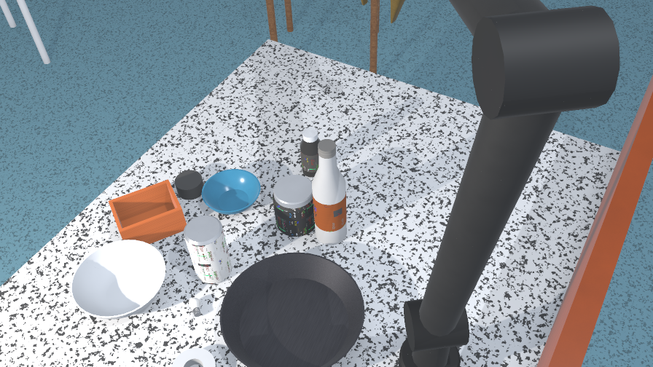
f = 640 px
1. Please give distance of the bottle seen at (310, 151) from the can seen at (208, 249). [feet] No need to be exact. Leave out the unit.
1
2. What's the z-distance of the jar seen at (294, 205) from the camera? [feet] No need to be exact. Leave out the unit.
4
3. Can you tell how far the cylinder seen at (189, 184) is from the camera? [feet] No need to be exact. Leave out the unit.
4
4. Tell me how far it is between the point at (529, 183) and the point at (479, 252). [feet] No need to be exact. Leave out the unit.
2
